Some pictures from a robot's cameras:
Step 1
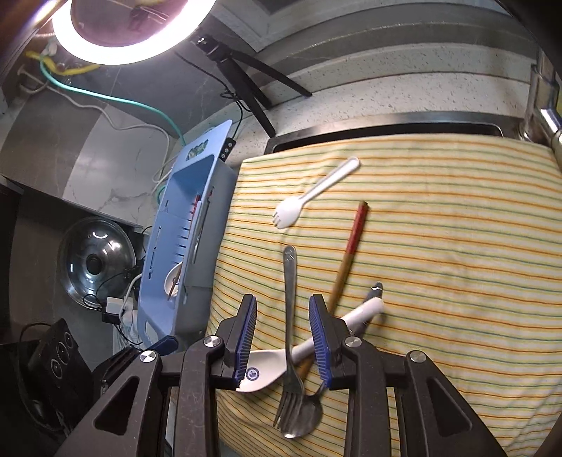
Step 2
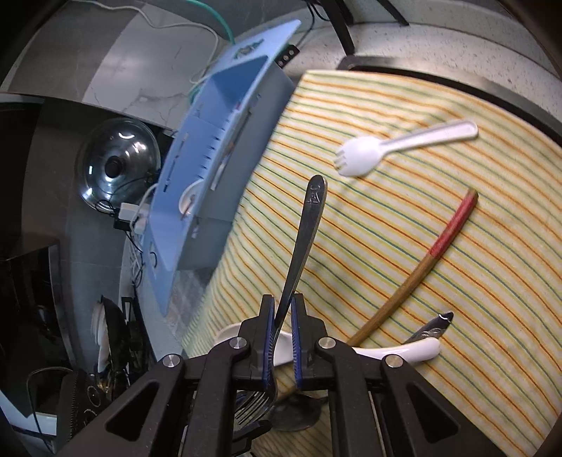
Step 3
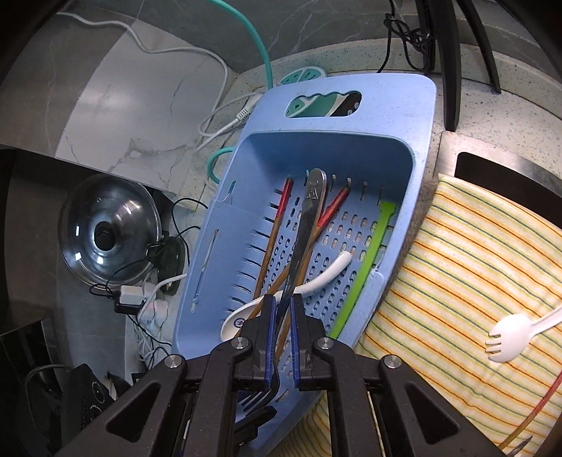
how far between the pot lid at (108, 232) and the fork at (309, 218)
approximately 19.3 in
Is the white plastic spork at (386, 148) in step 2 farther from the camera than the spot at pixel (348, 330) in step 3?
yes
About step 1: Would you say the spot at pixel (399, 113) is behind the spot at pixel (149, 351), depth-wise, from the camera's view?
yes
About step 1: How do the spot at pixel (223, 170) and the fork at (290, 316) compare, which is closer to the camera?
the fork at (290, 316)
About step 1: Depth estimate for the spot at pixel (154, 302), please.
approximately 13.8 in
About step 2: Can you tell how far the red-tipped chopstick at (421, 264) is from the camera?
approximately 4.1 in
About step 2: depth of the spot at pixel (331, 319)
approximately 5.5 in
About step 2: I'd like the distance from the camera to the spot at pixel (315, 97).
approximately 6.7 in
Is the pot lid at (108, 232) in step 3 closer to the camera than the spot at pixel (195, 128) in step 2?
no
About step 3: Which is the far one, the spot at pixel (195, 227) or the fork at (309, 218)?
the spot at pixel (195, 227)
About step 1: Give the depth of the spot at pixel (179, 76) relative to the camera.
approximately 12.2 in
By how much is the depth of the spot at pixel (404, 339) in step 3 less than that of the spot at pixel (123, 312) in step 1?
14.1 in
